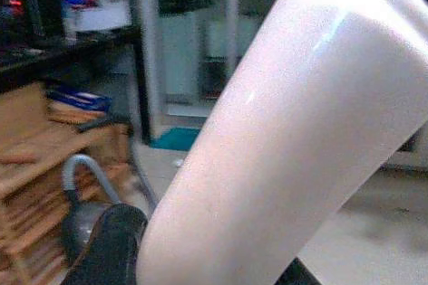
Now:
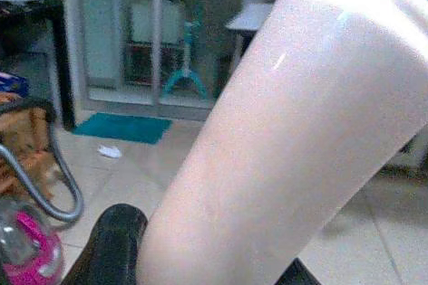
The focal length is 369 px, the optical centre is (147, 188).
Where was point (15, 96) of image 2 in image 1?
[101, 113]
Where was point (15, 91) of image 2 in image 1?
[101, 109]
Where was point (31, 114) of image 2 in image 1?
[113, 129]
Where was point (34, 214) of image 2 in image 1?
hidden
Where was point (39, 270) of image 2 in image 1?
hidden
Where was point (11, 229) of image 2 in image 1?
hidden
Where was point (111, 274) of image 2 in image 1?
on the gripper
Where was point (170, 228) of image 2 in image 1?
on the gripper
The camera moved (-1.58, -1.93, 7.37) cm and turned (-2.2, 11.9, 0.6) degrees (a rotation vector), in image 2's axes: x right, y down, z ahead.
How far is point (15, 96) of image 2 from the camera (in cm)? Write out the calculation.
In image 1: (101, 113)
Lens distortion: small
With the camera's turn undone = (101, 113) rotated by (2.2, -11.9, -0.6) degrees = (18, 95)
Shift in x = 18 − 15 = 3 px, too small to triangulate
Depth ≈ 111.2 cm
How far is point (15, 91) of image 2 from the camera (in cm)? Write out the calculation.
In image 1: (101, 109)
Lens distortion: small
With the camera's turn undone = (101, 109) rotated by (2.2, -11.9, -0.6) degrees = (18, 91)
Shift in x = 18 − 15 = 3 px, too small to triangulate
Depth ≈ 131.4 cm
